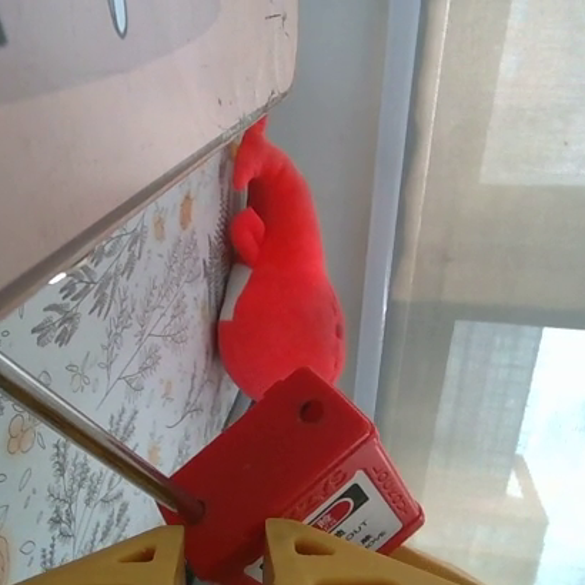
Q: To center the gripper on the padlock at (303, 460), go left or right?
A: For the padlock at (303, 460), it's right.
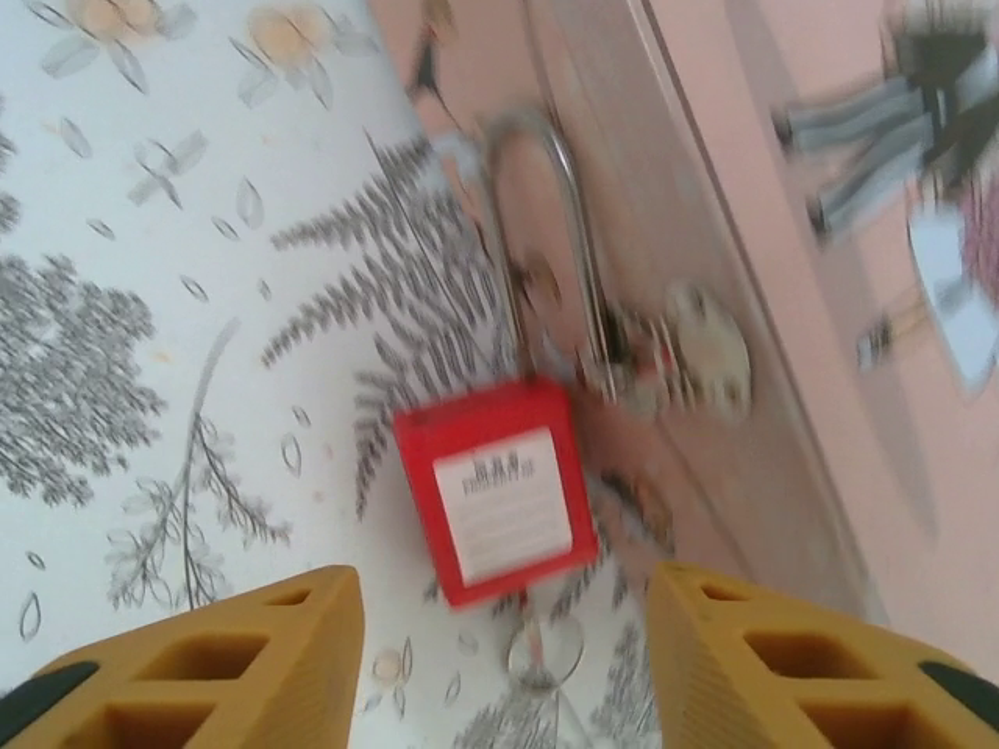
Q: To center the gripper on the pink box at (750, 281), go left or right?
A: For the pink box at (750, 281), it's right.
